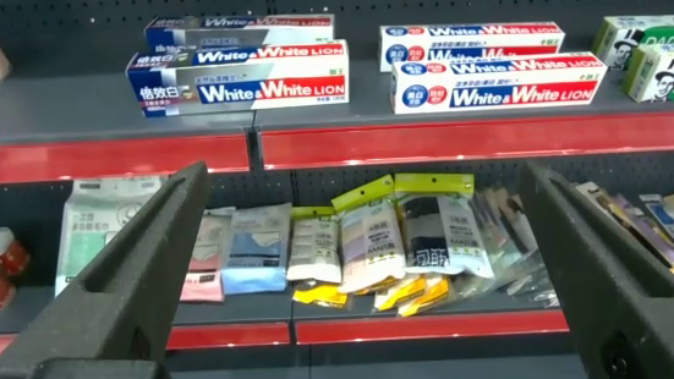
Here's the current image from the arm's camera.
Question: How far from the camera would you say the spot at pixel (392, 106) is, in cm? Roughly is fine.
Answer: 43 cm

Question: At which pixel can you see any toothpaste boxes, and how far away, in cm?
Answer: (240, 86), 42 cm

